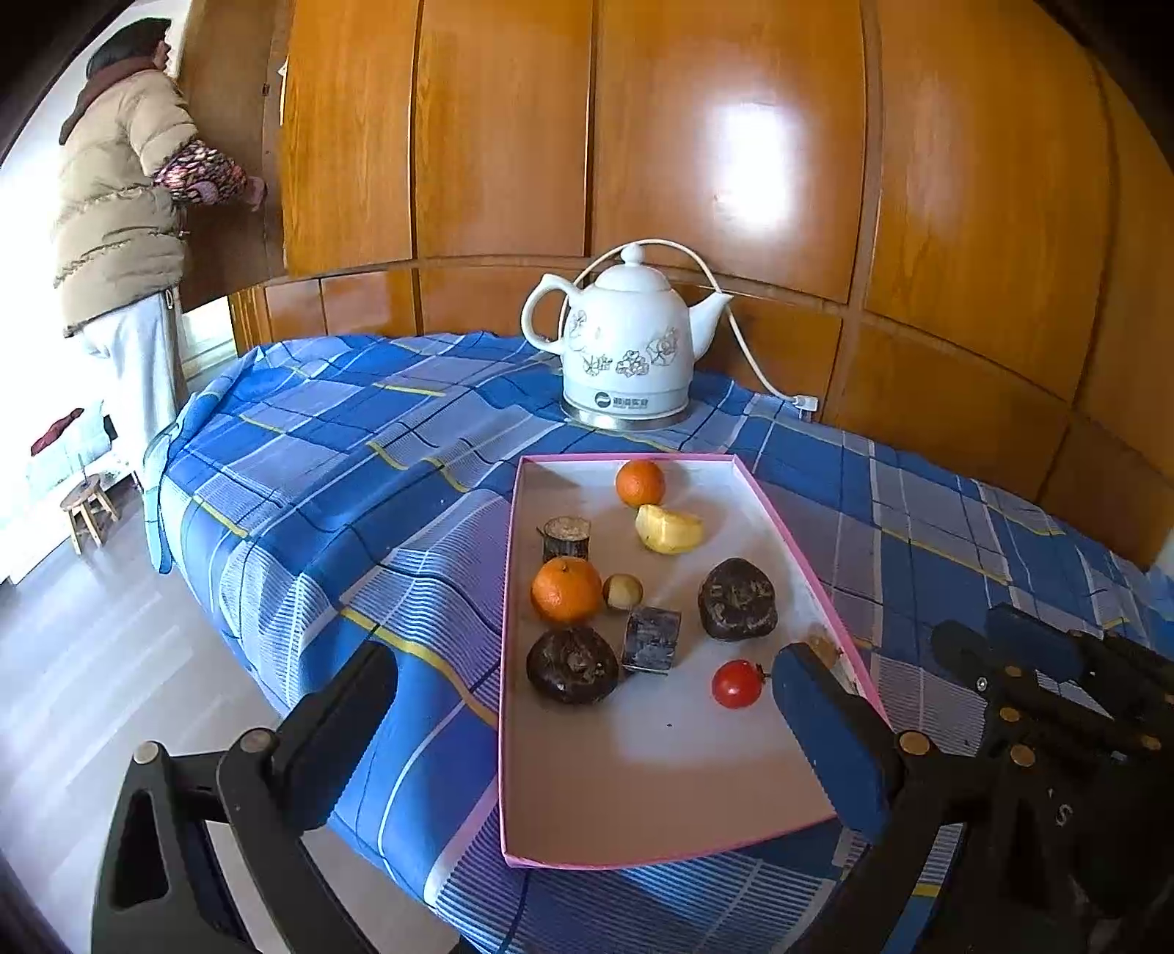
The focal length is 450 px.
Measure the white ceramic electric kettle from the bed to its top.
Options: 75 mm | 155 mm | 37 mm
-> 155 mm
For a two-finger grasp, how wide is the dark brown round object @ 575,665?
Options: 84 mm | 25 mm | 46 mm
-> 46 mm
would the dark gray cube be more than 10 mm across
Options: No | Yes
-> Yes
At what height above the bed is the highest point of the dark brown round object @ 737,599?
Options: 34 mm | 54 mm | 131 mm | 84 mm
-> 34 mm
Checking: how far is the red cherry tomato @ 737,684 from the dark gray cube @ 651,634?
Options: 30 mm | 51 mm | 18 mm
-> 51 mm
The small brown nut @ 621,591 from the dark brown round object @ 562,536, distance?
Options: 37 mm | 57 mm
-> 57 mm
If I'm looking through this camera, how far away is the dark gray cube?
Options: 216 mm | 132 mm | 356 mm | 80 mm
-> 216 mm
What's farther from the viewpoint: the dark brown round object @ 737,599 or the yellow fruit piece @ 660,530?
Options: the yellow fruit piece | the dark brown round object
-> the yellow fruit piece
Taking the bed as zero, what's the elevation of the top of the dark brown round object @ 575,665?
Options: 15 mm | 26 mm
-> 26 mm
